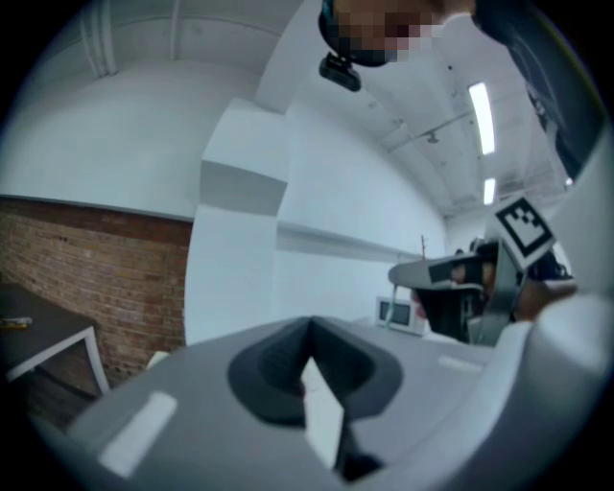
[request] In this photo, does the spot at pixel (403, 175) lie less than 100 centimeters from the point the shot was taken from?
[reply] Nope.
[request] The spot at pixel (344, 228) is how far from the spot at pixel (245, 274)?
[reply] 76.0 centimeters.
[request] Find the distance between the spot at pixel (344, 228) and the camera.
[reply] 107.1 centimeters.
